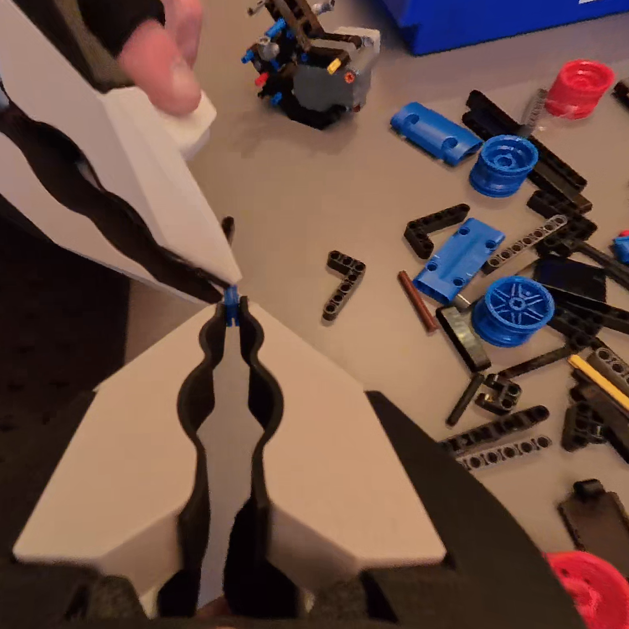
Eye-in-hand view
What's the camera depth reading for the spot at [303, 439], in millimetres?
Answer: 83 millimeters
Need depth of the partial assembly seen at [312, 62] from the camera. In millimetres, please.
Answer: 303 millimeters
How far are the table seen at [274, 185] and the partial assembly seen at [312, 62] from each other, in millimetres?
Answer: 79 millimeters
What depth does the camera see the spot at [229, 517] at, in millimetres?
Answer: 196 millimeters
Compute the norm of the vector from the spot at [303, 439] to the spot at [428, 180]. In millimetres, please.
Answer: 261 millimeters
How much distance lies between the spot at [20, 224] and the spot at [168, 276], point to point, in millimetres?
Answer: 67 millimeters
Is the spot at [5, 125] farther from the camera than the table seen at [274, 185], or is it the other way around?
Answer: The table seen at [274, 185]
